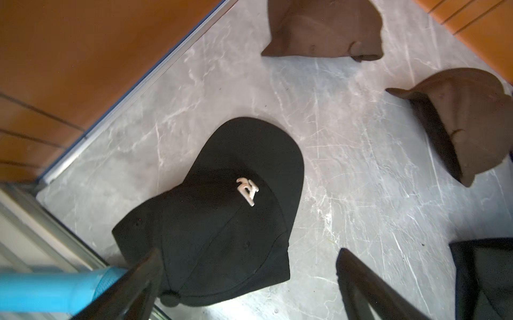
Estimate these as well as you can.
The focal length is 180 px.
Suppose a gust pushed the brown cap near <316, 28> rightward in the camera's view. Would that bring it nearer to the black cap near <218, 224> side to side?
no
In the camera image, which way should you not move to go from the brown cap near <316, 28> toward the black cap near <218, 224>, right or left?
right
If detections are sorted by top-left-origin y in descending order, which comes first, the brown cap near <316, 28> or the black cap near <218, 224>?
the black cap
